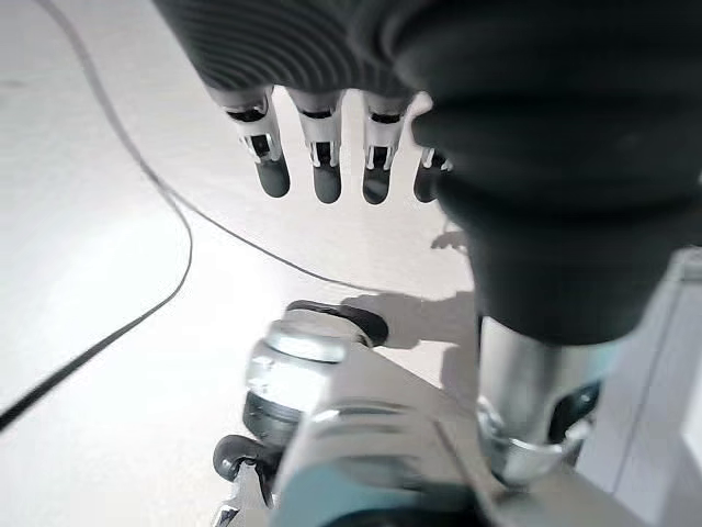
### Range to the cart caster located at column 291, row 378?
30.9 cm

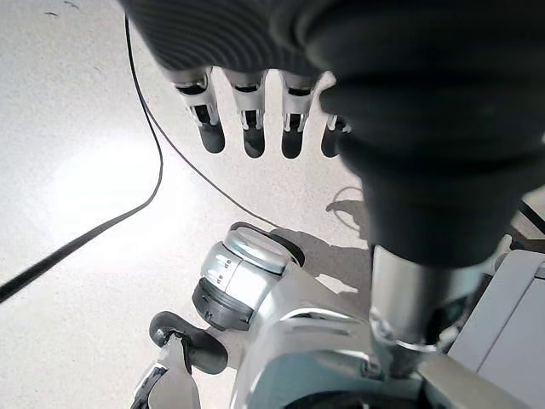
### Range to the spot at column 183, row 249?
61.8 cm

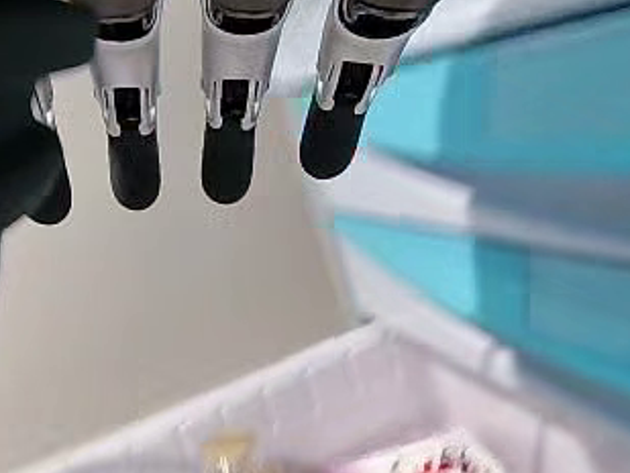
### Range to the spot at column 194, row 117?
65.2 cm

